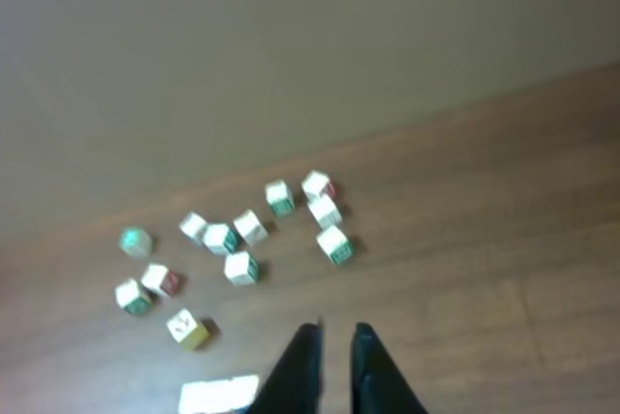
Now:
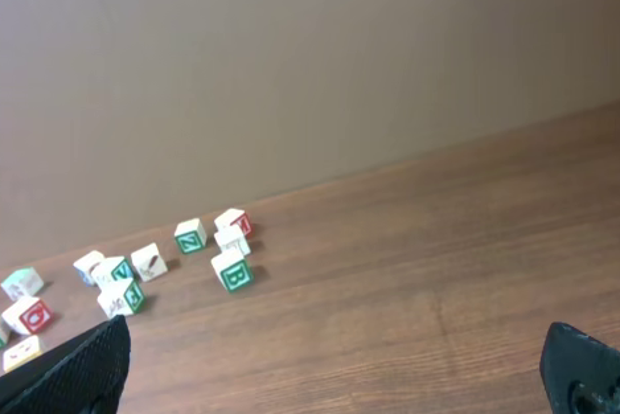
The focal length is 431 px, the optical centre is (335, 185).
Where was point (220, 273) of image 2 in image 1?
[328, 252]
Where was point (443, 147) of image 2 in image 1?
[508, 92]
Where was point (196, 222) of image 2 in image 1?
[283, 187]
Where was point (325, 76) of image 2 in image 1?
[399, 35]
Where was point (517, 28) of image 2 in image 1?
out of view
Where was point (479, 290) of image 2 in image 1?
[559, 282]
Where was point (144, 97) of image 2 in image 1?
[215, 69]
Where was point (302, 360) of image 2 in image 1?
[419, 340]
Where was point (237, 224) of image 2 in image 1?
[325, 192]
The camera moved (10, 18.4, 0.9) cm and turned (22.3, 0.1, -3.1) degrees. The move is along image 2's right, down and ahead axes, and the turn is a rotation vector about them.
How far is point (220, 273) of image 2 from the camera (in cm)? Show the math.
In image 1: (328, 252)
Lens distortion: small
With the camera's turn undone = (328, 252) rotated by (-22.3, -0.1, 3.1) degrees = (317, 445)
Shift in y = 445 - 273 = 172 px
Pixels from centre = 445 - 185 = 260 px
Depth = (focal length × move down - pixels from centre × move ahead) / shift = (431 × 18.4 - 260 × 0.9) / 172 = (7930.4 - 234) / 172 = 7696.4 / 172 = 44.7 cm
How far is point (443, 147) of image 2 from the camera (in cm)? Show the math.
In image 1: (508, 92)
Lens distortion: small
With the camera's turn undone = (508, 92) rotated by (-22.3, -0.1, 3.1) degrees = (507, 271)
Shift in y = 271 - 147 = 124 px
Pixels from centre = 271 - 185 = 86 px
Depth = (focal length × move down - pixels from centre × move ahead) / shift = (431 × 18.4 - 86 × 0.9) / 124 = (7930.4 - 77.4) / 124 = 7853 / 124 = 63.3 cm
